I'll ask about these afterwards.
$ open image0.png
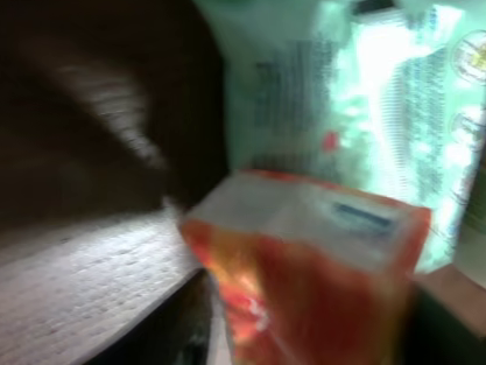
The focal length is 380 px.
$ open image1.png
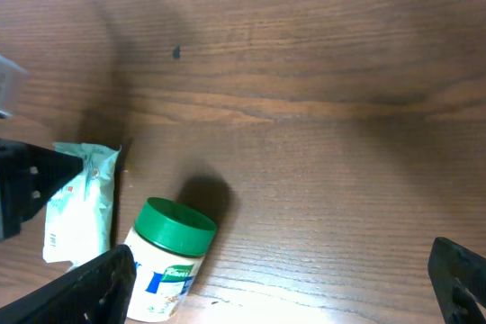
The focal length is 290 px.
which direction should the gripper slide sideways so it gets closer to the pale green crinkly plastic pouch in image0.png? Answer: right
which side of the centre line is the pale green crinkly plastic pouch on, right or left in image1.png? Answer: left
